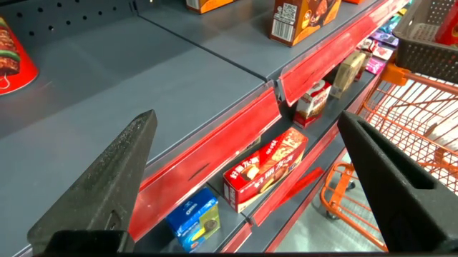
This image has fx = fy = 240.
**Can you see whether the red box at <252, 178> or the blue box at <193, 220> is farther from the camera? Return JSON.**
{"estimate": "red box"}

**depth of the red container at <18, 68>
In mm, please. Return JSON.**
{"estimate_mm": 254}

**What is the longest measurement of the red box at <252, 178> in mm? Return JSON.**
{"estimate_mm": 256}

